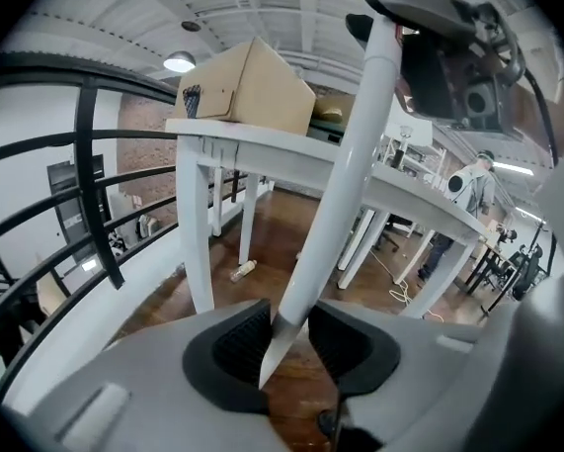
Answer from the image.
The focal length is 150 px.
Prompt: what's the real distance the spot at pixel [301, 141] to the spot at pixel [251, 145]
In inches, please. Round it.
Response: roughly 4 inches

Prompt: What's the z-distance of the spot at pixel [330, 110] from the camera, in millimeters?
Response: roughly 346 millimeters

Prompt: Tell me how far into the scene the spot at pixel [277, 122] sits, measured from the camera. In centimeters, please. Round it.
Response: roughly 24 centimeters

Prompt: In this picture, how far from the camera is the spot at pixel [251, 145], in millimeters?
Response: roughly 231 millimeters

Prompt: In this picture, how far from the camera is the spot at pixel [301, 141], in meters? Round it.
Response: roughly 0.19 meters

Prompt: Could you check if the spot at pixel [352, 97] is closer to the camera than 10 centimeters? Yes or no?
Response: no

